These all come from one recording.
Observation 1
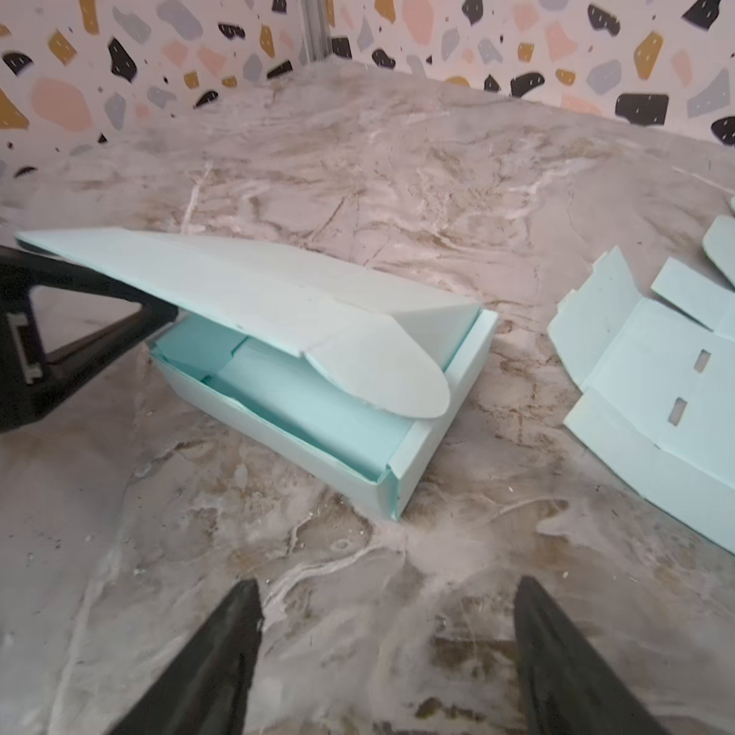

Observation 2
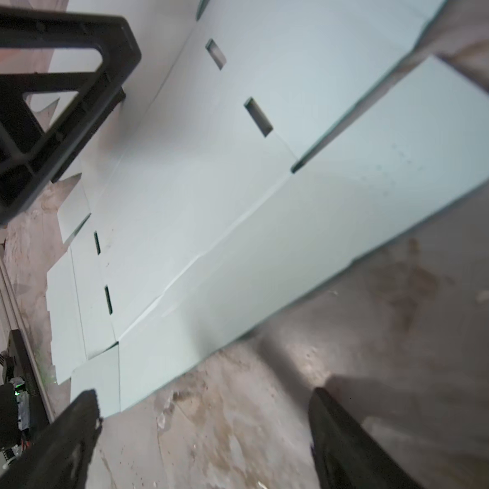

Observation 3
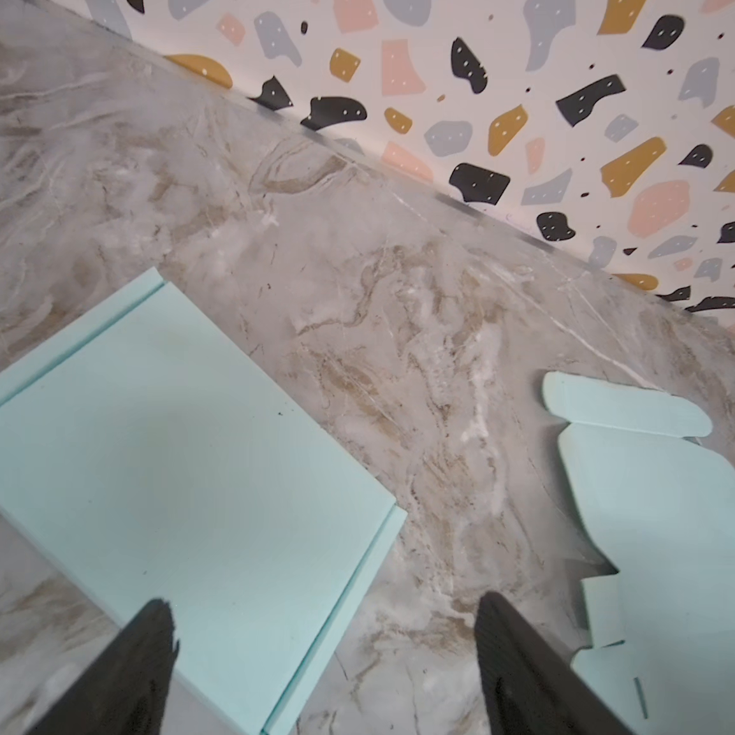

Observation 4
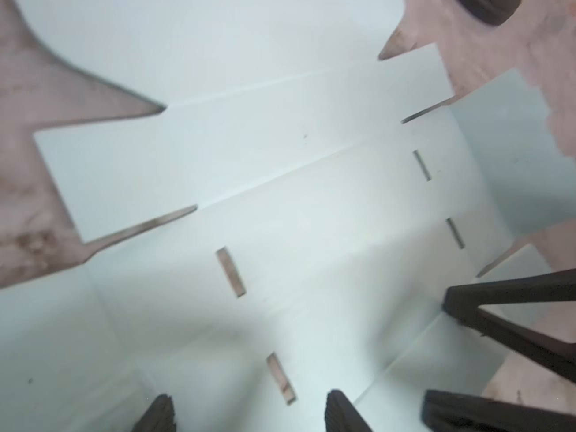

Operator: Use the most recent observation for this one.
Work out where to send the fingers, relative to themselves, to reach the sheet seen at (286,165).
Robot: Right by 20 mm; up by 54 mm; forward by 83 mm.
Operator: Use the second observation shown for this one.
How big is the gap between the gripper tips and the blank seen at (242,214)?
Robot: Approximately 69 mm.
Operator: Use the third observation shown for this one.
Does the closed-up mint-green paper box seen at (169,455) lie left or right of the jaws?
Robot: Left.
